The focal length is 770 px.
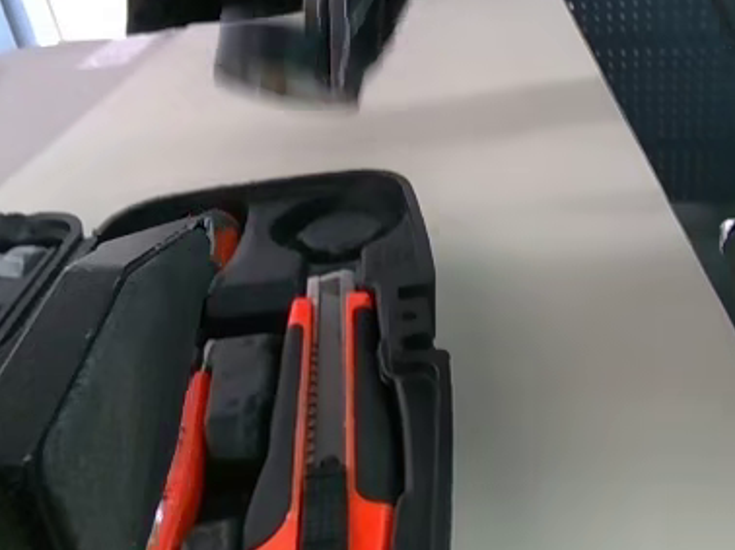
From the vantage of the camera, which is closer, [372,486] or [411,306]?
[372,486]

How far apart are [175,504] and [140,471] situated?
14.1 centimetres

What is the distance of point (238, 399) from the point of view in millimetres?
232

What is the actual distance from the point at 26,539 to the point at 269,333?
0.213m

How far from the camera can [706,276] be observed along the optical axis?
280mm

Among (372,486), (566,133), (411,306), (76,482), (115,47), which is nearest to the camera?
(76,482)

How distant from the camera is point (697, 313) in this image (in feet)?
0.863

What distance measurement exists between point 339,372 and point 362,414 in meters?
0.024

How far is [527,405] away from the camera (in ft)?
0.787

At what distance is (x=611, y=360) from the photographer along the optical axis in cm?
25.0

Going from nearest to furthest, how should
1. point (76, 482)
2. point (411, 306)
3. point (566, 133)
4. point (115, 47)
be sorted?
point (76, 482) < point (411, 306) < point (566, 133) < point (115, 47)

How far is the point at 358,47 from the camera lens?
240 mm

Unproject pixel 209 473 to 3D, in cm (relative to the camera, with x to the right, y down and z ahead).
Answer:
(-4.5, 5.6, 22.5)

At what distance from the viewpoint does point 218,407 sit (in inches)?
9.04

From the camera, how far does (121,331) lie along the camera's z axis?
75 mm

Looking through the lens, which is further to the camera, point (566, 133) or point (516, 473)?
point (566, 133)

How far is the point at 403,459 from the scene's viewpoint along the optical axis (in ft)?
0.681

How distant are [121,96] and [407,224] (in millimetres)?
418

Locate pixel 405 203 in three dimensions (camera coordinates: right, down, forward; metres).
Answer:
(0.016, -0.030, 0.314)

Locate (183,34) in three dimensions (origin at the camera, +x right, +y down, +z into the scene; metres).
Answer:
(-0.199, -0.262, 0.825)

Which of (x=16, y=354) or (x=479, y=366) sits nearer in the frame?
(x=16, y=354)

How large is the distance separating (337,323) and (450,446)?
7.4cm

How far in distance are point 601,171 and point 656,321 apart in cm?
12.3
